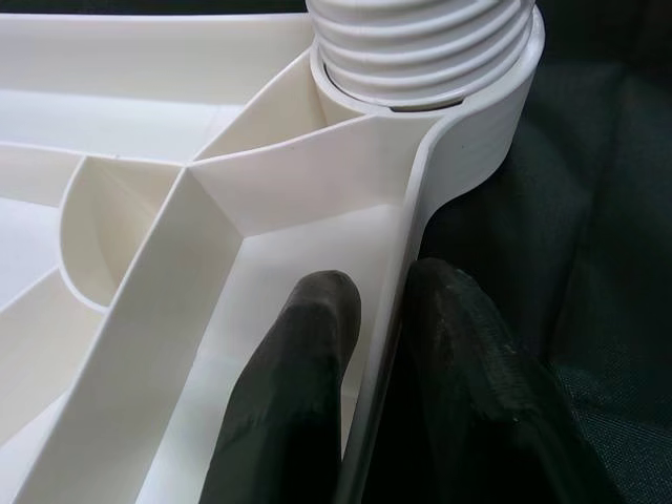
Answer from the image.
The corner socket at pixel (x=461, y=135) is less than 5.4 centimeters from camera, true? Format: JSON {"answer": false}
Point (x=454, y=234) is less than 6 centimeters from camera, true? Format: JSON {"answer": false}
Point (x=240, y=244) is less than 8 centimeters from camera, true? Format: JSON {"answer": false}
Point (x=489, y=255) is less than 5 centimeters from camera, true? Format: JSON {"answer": false}
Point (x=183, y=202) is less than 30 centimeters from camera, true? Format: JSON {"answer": true}
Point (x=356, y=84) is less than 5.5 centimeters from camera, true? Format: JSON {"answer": false}
